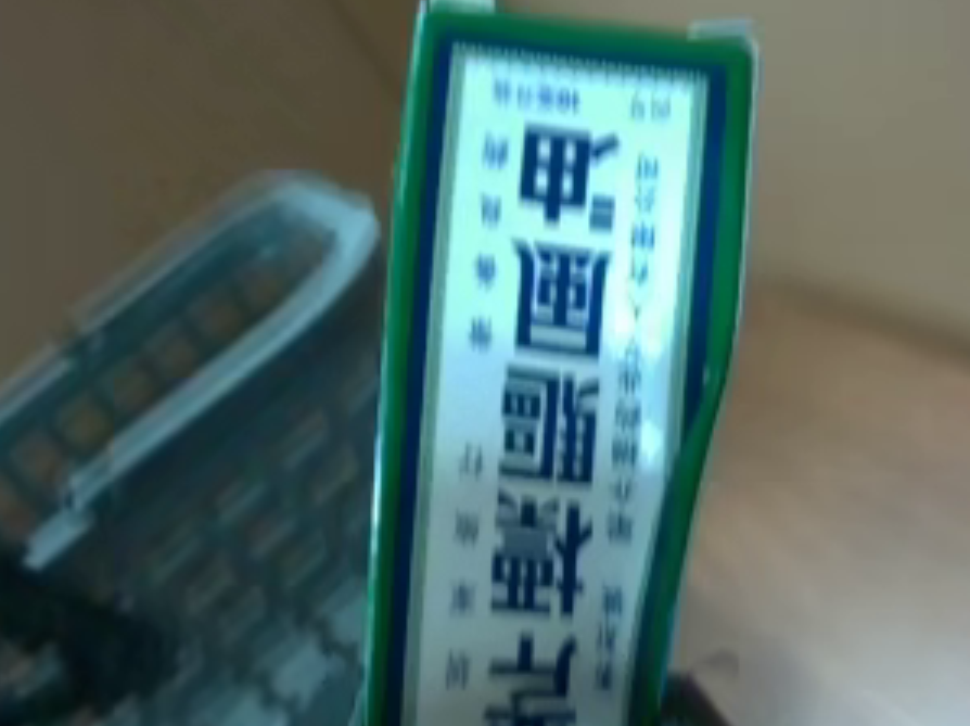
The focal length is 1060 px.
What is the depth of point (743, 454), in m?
0.651
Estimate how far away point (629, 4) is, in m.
0.691
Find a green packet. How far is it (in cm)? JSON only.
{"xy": [577, 125], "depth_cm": 8.3}
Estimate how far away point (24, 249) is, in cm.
78.6
